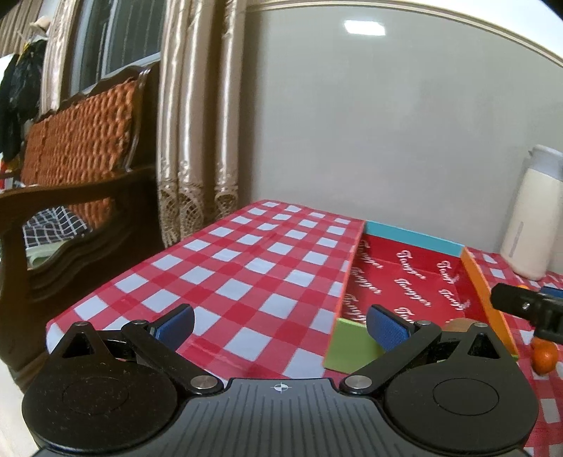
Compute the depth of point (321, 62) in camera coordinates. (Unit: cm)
~50.5 centimetres
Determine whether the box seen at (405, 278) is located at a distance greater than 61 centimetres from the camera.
no
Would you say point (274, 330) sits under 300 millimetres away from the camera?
yes
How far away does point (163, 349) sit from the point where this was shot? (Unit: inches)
~2.9 inches
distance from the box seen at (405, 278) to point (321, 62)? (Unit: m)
~0.507 metres
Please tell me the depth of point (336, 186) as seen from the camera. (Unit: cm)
~60.4 centimetres
